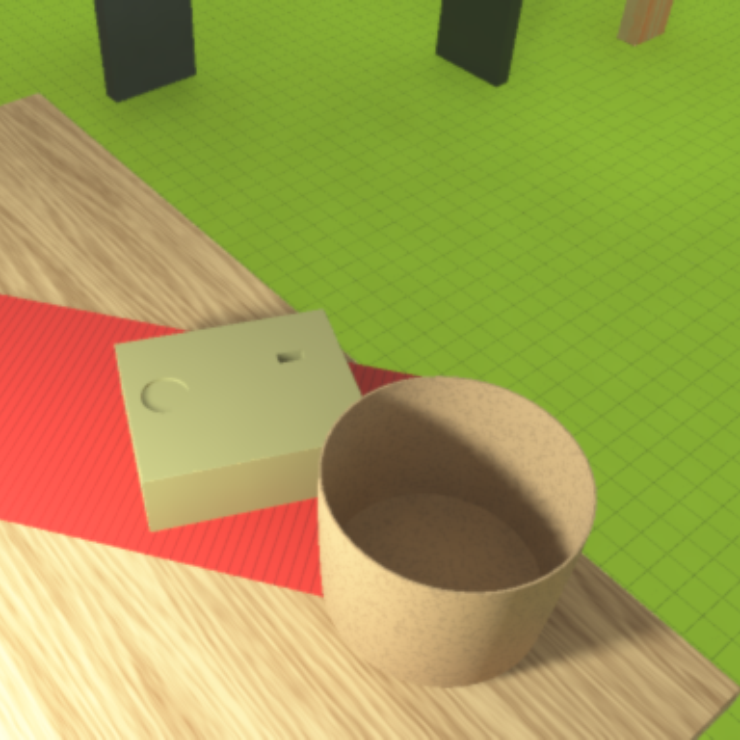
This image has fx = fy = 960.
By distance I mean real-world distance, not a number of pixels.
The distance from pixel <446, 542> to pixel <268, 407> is 19.4 centimeters.
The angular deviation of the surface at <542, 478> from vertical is 3°.
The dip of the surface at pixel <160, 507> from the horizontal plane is 90°.
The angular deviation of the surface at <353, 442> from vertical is 2°.
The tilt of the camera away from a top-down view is 45°.
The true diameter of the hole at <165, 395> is 4.3 centimeters.
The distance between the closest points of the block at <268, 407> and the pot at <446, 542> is 1.3 centimeters.
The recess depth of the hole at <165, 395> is 0.3 centimeters.
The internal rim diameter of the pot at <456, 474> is 19.9 centimeters.
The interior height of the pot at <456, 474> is 14.3 centimeters.
